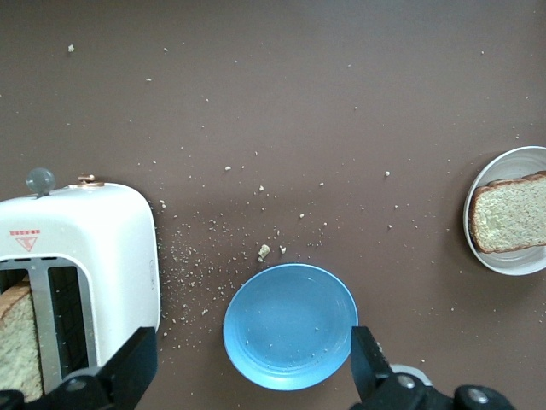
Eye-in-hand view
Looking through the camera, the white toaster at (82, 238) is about 29.0 cm away.
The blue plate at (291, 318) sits 34.7 cm from the gripper's fingertips.
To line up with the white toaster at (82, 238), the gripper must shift left.
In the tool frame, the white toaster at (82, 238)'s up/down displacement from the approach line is 2.5 cm up.
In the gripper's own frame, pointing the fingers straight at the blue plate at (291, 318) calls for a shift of 3.3 cm right and 13.0 cm down.
